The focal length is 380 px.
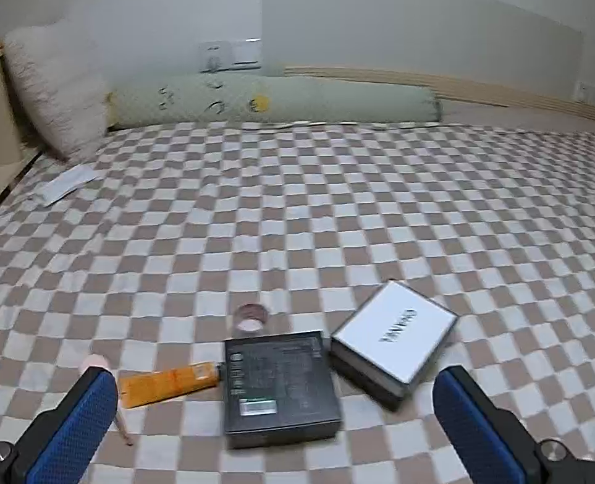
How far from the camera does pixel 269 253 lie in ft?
1.73

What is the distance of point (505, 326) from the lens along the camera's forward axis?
0.43 metres

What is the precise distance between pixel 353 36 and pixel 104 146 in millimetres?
718

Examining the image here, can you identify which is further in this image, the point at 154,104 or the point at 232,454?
the point at 154,104

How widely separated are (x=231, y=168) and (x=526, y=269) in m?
0.56

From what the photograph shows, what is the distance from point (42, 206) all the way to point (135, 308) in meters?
0.33

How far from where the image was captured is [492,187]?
0.71 m

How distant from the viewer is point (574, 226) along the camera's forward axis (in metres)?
0.61

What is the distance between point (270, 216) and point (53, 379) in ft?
1.31

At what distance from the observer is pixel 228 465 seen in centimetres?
29.7

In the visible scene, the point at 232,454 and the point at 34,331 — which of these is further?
the point at 34,331

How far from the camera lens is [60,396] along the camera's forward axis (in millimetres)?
316

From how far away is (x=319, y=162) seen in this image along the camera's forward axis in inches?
29.77

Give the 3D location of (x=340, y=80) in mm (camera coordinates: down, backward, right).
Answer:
(-449, -983, 123)

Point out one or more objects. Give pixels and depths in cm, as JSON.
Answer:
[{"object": "thin pink stick", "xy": [124, 429], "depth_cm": 30.3}, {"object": "orange tube", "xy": [168, 385], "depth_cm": 34.7}, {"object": "black box", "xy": [282, 388], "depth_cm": 32.1}, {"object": "bed", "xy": [276, 221], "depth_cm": 59.0}, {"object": "white box", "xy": [393, 332], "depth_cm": 36.6}, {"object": "small tape roll", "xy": [251, 318], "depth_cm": 40.7}]

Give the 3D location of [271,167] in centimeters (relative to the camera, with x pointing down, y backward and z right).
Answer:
(-14.5, -73.2, -5.0)

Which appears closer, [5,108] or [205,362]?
[205,362]

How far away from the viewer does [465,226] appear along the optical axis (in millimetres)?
596
